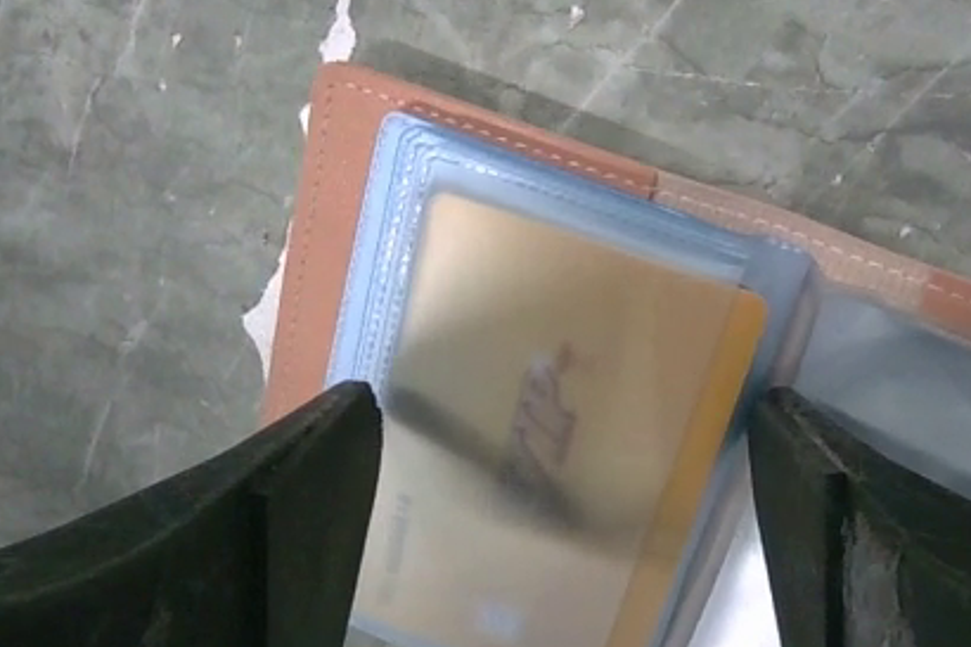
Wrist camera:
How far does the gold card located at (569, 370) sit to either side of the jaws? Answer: left 0.2 cm
